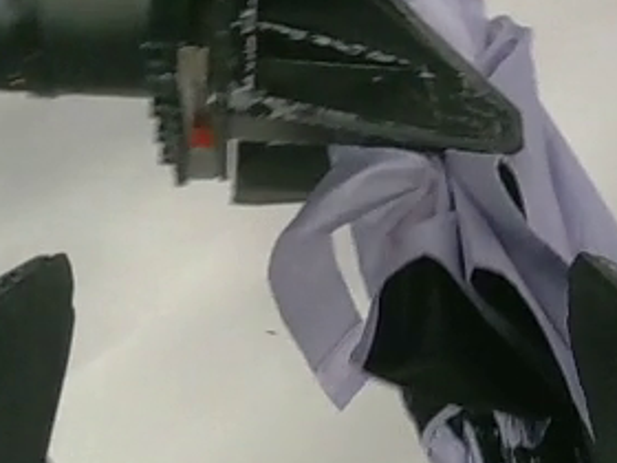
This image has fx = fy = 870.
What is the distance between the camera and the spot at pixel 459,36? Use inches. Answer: 10.0 inches
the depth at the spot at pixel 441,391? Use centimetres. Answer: 20.3 centimetres
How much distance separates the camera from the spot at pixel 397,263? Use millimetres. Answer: 205 millimetres
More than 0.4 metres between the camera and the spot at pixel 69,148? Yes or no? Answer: yes
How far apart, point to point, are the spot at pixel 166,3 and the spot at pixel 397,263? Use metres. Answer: 0.087 metres
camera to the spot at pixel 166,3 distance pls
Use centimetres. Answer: 21.5 centimetres
